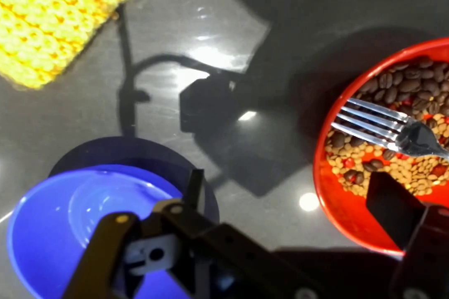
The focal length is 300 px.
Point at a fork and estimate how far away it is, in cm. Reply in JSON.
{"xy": [407, 137], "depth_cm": 18.7}
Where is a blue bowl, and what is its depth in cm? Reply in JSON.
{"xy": [60, 210], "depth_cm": 23.9}
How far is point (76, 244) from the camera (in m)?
0.257
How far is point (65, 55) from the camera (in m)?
0.186
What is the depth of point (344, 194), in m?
0.225
